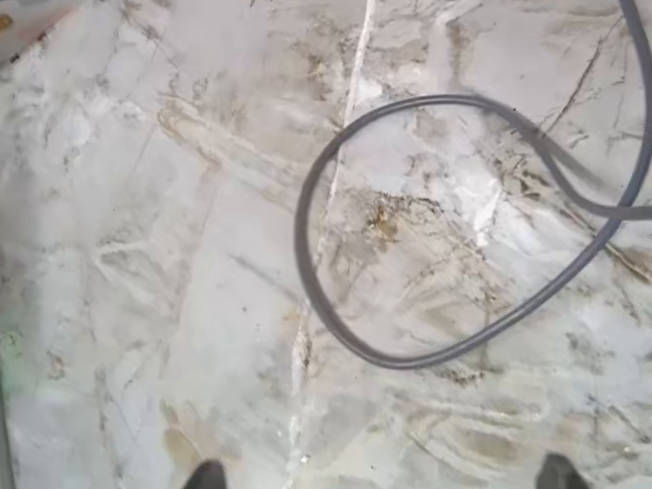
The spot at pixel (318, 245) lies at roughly 0.38 m from the camera.
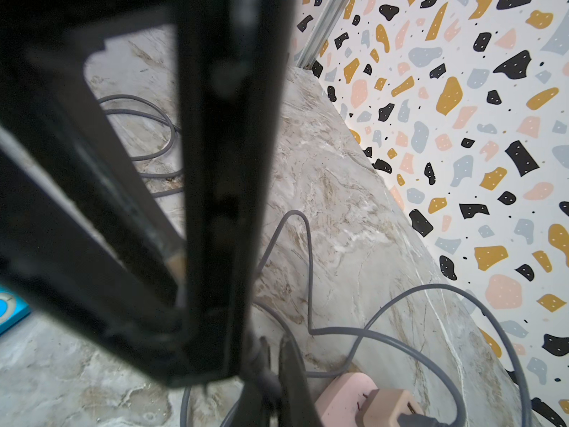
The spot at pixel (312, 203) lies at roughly 0.40 m from the camera.
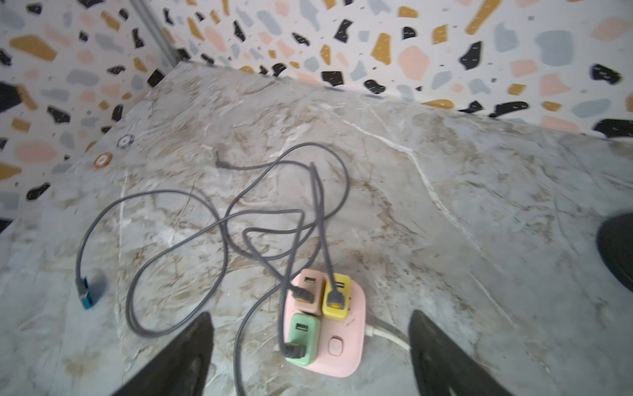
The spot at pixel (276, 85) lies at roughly 0.55 m from the camera.
